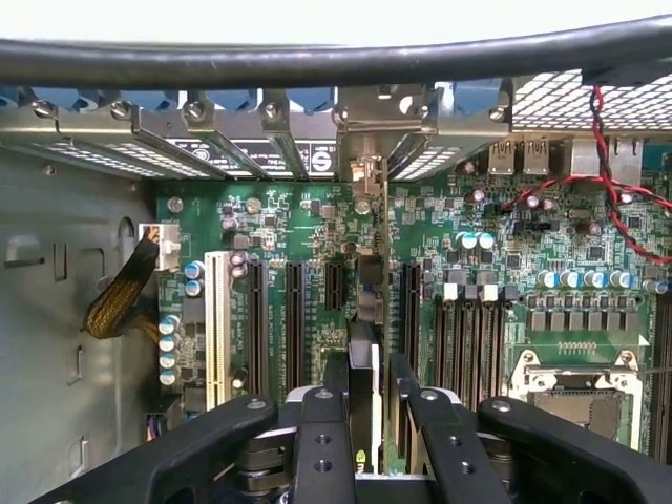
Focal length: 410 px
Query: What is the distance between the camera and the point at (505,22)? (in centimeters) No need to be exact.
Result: Around 7 cm
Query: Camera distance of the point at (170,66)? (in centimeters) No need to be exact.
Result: Around 7 cm
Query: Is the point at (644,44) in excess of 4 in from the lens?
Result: Nope
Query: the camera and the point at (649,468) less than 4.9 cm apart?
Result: Nope
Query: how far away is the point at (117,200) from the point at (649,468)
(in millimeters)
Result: Around 212 mm
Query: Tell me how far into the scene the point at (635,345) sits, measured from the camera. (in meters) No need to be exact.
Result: Around 0.23 m
